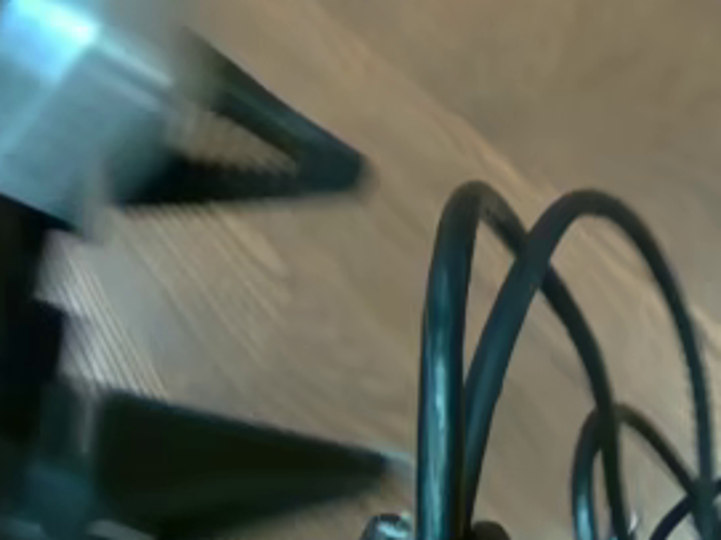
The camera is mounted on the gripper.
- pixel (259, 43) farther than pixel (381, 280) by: 159 mm.
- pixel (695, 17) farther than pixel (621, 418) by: 88 mm.
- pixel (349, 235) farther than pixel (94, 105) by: 472 mm.
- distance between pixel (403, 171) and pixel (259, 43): 213 mm.
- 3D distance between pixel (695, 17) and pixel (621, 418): 284 mm.
